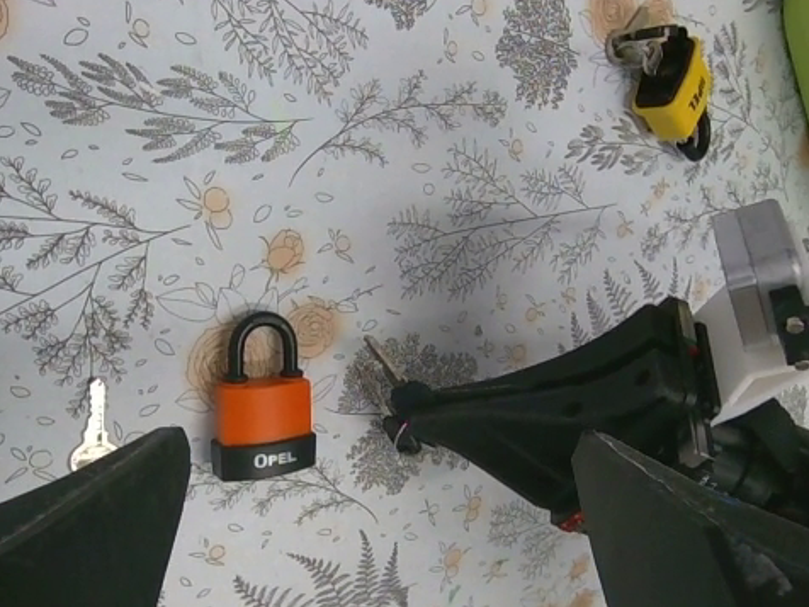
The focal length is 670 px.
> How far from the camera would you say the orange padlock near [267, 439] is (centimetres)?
Maybe 29.1cm.
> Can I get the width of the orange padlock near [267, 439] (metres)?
I'd say 0.042m.
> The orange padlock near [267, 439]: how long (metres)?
I make the orange padlock near [267, 439] about 0.073m.
